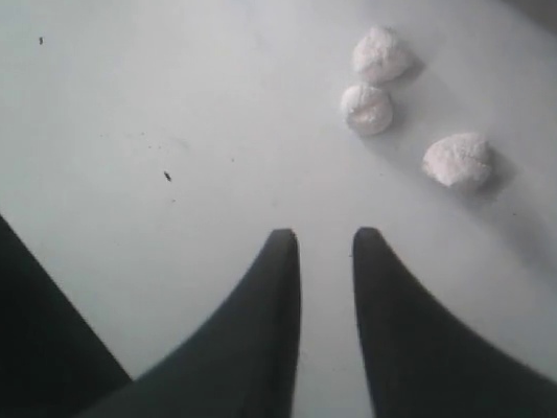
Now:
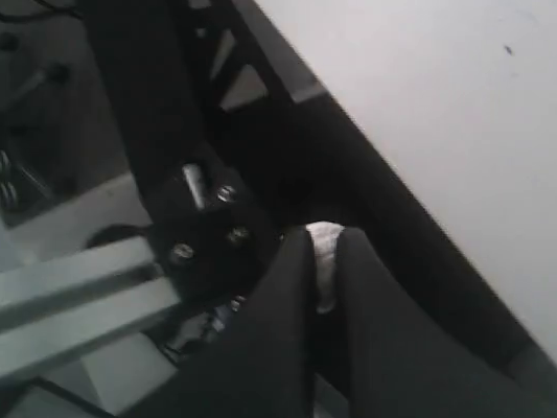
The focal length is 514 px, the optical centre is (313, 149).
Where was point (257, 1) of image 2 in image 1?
out of view
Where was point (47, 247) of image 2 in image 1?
out of view
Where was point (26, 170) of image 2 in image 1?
out of view
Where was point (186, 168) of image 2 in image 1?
out of view
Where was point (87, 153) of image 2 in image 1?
out of view
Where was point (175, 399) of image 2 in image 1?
on the gripper
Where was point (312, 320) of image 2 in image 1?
on the gripper
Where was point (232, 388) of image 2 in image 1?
on the gripper
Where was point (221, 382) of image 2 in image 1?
on the gripper
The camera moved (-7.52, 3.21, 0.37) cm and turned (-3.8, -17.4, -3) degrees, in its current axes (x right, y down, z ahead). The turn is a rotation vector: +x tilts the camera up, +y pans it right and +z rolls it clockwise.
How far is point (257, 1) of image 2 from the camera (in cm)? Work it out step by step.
Same point in image 1: out of view, so can't triangulate
Depth by eye: about 29.9 cm
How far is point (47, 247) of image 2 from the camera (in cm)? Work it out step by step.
Same point in image 1: out of view, so can't triangulate
Depth by eye: about 62.9 cm
